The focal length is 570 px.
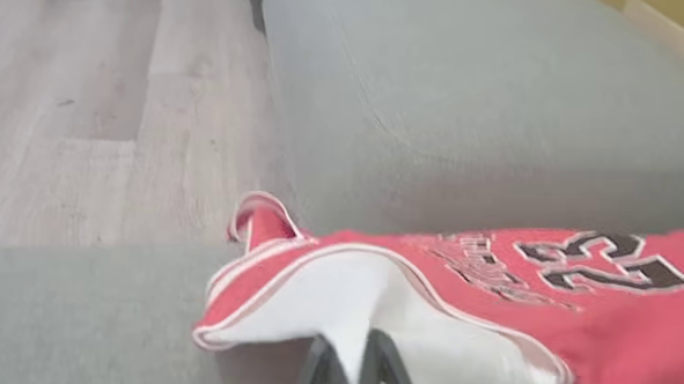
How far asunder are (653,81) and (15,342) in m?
0.718

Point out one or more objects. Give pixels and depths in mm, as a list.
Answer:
- grey back cushion (491, 90): 605 mm

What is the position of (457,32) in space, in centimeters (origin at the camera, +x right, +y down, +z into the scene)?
(14.0, -19.0, 72.8)

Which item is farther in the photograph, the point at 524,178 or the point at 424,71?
the point at 424,71

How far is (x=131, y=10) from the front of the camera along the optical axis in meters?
1.691

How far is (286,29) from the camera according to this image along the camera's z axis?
3.328 ft

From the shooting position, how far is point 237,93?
1.360 m

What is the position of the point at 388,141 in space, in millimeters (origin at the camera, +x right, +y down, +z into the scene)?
(44, -47, 561)

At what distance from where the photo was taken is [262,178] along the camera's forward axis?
1.077m

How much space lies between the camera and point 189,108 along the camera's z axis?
1.267m

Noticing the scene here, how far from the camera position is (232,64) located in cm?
148.6

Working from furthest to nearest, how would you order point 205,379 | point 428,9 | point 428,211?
point 428,9
point 428,211
point 205,379

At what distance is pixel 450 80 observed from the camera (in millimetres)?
615

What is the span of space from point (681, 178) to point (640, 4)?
597 millimetres

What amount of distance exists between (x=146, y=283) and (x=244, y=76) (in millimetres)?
1197

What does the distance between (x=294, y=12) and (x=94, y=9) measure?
0.933 m

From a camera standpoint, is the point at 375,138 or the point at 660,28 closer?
the point at 375,138

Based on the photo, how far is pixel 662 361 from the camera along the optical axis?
0.218 m
